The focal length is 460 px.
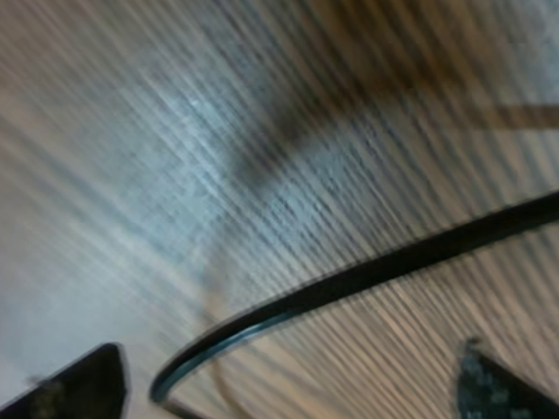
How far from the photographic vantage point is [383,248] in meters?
0.113

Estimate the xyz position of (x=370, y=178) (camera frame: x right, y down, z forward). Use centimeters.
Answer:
(2.1, -0.7, 10.2)

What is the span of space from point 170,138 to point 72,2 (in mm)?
34

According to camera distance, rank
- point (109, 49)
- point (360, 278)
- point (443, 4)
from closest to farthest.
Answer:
1. point (443, 4)
2. point (109, 49)
3. point (360, 278)

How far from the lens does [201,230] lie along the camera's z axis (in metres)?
0.125

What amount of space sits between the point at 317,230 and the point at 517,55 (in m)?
0.058

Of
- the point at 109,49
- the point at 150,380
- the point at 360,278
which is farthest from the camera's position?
the point at 150,380

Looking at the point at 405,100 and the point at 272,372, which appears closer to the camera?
the point at 405,100

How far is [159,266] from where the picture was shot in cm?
13.7

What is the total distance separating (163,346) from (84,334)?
0.103 feet

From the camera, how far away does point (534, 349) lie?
0.396 ft

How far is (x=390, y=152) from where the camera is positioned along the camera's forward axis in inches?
3.84

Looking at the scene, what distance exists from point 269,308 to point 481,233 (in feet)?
0.210

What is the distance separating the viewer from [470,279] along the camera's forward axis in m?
0.112

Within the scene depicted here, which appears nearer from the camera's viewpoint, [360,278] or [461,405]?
[461,405]

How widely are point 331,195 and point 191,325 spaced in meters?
0.073

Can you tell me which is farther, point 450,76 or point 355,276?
point 355,276

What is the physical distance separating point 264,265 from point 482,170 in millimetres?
62

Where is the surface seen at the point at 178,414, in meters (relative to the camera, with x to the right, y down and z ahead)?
(-0.041, 0.084, 0.188)

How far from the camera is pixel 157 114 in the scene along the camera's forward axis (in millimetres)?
106

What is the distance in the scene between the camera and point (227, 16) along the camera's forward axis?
89 millimetres

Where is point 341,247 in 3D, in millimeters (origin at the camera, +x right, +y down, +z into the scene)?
(16, 10, 116)

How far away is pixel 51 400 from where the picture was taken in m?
0.070
